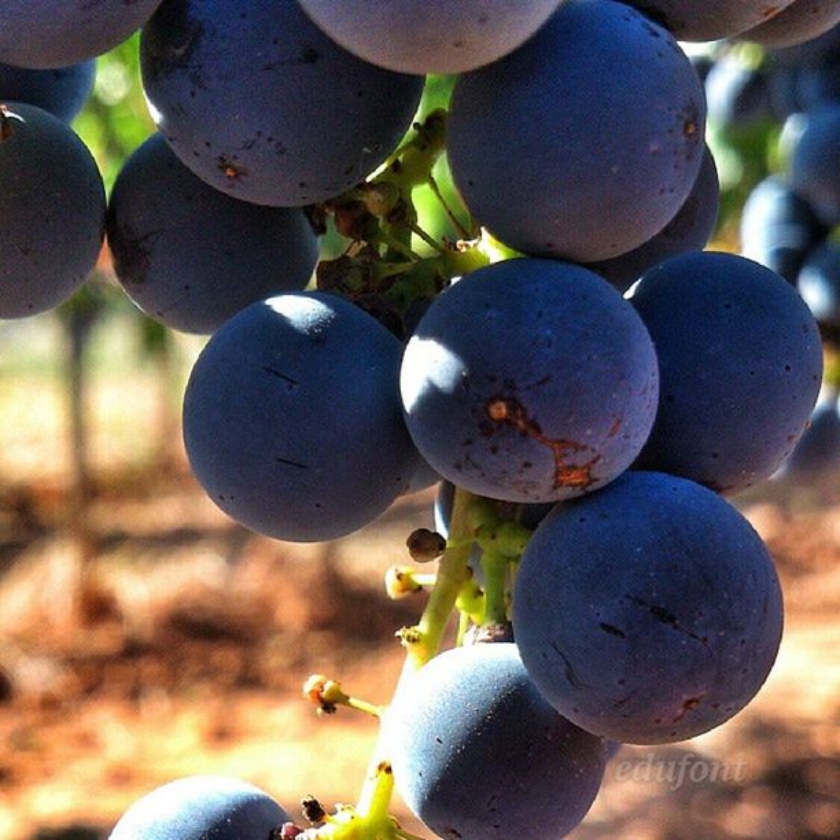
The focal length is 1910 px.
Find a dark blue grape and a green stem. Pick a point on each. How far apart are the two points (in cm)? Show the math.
Dark blue grape: at (648, 610), depth ≈ 9.8 cm
Green stem: at (424, 638), depth ≈ 10.9 cm
Offset across the image ≈ 1.2 cm
Depth offset = 10.9 - 9.8 = 1.1 cm
Distance = sqrt(offset across the image^2 + depth offset^2) = sqrt(1.2^2 + 1.1^2) = 1.6 cm
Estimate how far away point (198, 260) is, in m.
0.12
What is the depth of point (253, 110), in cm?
10.4
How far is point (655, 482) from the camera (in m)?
0.10
